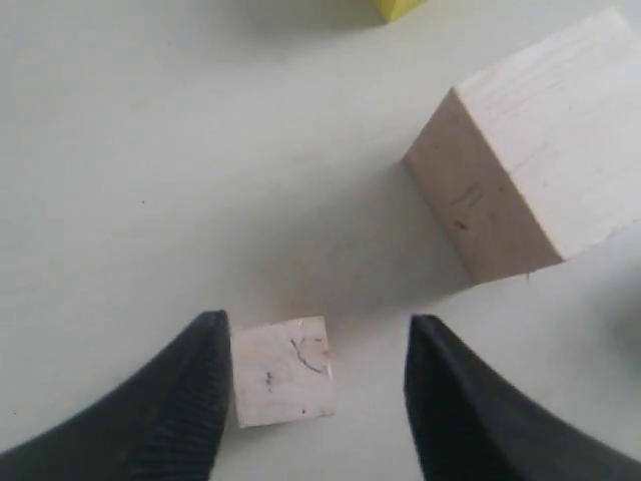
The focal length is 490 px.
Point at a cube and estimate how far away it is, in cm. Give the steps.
Pixel: (524, 162)
Edges: (501, 61), (596, 244)
Size in the image = √((596 − 501)² + (244 − 61)²) = 206 px
Real size ≈ 7.8 cm
Depth = focal length × real size / size in the image = 490 × 7.8 / 206 = 18.6 cm
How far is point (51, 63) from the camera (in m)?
0.265
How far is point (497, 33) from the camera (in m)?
0.293
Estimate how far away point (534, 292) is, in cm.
26.0
